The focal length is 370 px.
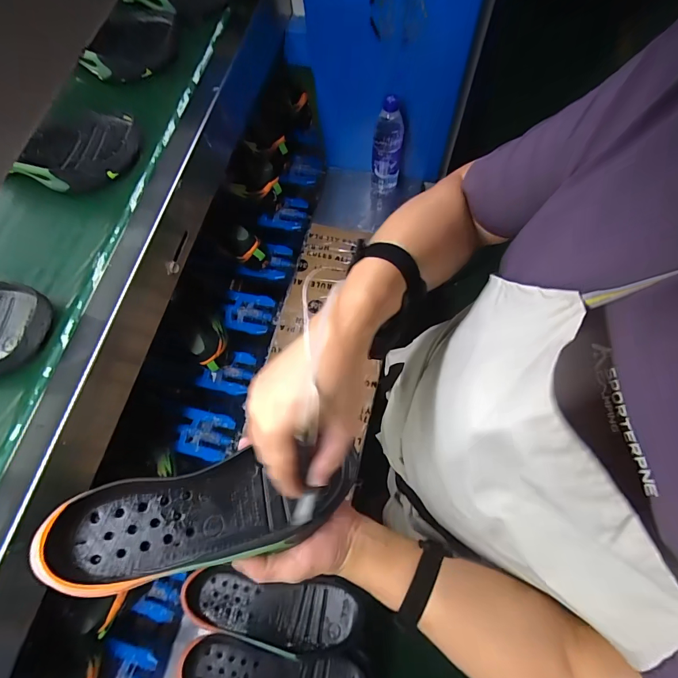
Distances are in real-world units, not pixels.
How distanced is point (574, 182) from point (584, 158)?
1.4 centimetres

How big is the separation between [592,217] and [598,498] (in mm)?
161

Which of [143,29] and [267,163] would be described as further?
[267,163]

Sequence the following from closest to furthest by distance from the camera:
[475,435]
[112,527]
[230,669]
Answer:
1. [475,435]
2. [112,527]
3. [230,669]

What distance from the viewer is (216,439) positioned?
30.96 inches

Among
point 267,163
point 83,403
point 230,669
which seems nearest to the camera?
point 230,669

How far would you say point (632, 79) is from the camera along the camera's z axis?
21.4 centimetres

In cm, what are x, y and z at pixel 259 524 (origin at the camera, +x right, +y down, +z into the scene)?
(-7.8, 18.2, 36.6)

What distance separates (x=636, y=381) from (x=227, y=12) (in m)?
0.777

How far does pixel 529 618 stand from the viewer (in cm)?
33.6

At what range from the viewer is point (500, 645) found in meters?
0.335

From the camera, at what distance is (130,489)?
335mm

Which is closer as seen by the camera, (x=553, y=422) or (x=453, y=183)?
(x=553, y=422)

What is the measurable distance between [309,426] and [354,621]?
0.499 metres

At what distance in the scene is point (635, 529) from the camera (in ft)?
0.605

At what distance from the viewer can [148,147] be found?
19.23 inches

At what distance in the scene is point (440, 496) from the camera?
0.361 meters

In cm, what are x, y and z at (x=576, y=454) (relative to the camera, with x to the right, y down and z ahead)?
(12.2, 5.9, 19.1)

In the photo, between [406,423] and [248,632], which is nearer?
[406,423]

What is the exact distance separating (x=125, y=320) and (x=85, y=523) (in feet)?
1.931

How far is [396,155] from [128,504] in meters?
0.827

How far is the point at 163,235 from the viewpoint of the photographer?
34.97 inches

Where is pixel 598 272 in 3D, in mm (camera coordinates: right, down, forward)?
(144, -37, 206)
